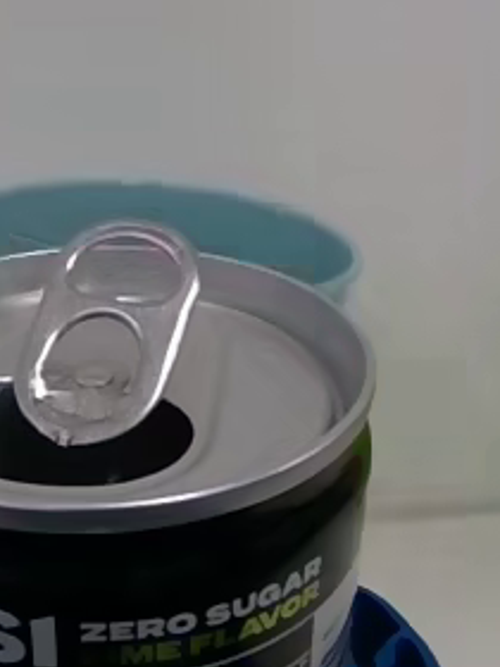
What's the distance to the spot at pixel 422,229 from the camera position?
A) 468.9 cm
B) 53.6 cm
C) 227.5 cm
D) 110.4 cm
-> B
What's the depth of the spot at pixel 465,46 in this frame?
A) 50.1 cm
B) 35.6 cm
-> A
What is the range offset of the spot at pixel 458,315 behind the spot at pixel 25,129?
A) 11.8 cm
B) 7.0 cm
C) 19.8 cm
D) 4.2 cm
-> A
